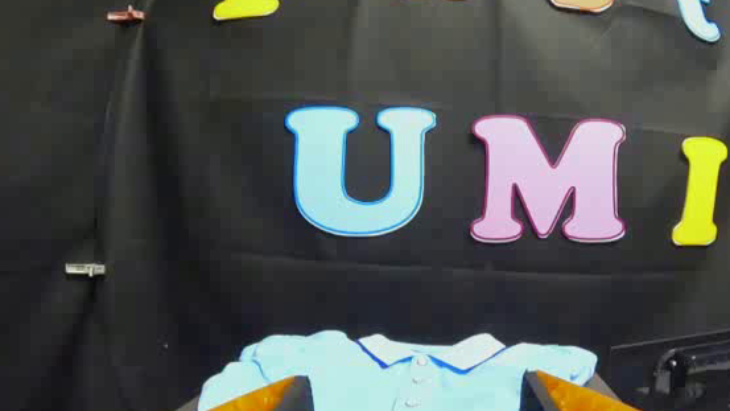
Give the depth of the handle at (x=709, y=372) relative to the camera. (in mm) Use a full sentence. The handle at (x=709, y=372) lies at roughly 406 millimetres from the camera.
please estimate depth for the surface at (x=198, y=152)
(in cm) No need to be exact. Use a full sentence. In camera coordinates, the surface at (x=198, y=152) has a depth of 98 centimetres.
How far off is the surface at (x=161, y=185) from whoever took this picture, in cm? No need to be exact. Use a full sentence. Along the camera's viewing axis, the surface at (x=161, y=185) is 99 centimetres out.
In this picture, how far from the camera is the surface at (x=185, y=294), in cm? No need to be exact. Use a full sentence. The range from the camera to the surface at (x=185, y=294) is 99 centimetres.
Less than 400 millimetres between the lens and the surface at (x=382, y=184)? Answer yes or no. no
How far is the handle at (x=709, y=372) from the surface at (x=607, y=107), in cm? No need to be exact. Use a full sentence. The actual distance between the handle at (x=709, y=372) and the surface at (x=607, y=107) is close to 71 centimetres.
